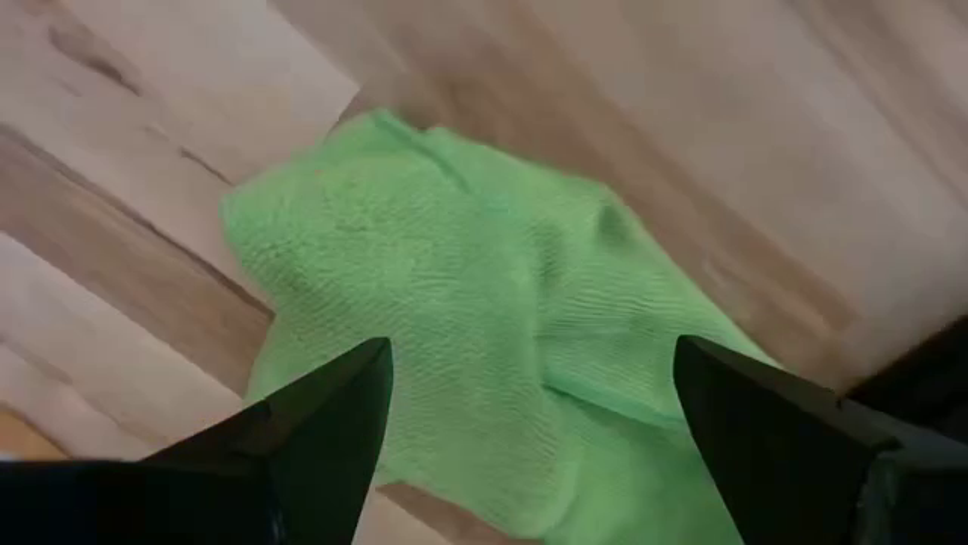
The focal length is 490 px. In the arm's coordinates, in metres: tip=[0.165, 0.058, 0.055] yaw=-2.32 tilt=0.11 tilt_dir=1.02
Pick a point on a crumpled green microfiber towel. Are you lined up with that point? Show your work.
Crumpled green microfiber towel: at (484, 333)
Spot straight below the gripper: (542, 266)
Offset right in the image ≈ -0.019 m
Offset up in the image ≈ -0.025 m
Image right, in the arm's axes = (cos(yaw), sin(yaw)) = (cos(-2.32), sin(-2.32)) = (-0.681, -0.732)
Image up, in the arm's axes = (-sin(yaw), cos(yaw)) = (0.732, -0.681)
Move = offset right * image right + offset up * image up = -0.019 * (-0.681, -0.732) + (-0.025) * (0.732, -0.681) = (-0.005, 0.031) m
New position = tip + move = (0.165, 0.058) + (-0.005, 0.031) = (0.160, 0.089) m
Distance to move = sqrt((-0.005)^2 + 0.031^2) = 0.031 m
Lined up (within 0.02 m)? 0.031 >= 0.02, so no
